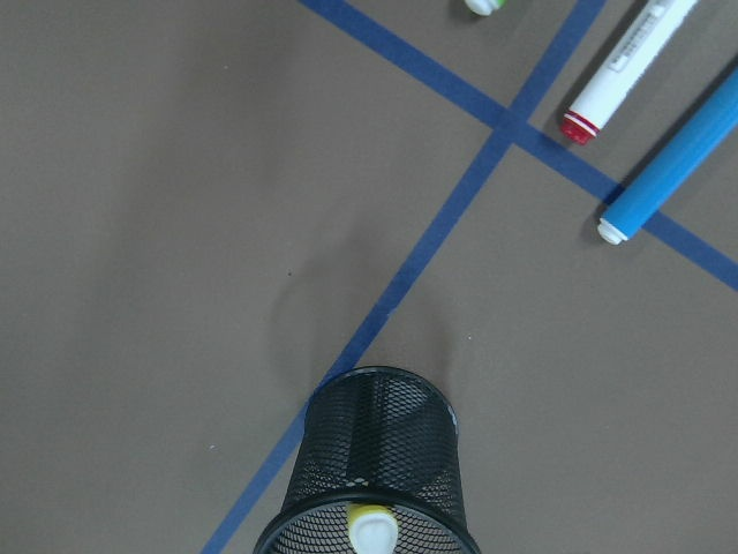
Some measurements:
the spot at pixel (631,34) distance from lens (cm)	21
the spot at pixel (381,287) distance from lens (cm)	26
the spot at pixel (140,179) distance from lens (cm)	25
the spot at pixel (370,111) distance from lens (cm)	23
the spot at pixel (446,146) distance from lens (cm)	24
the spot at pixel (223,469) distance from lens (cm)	31
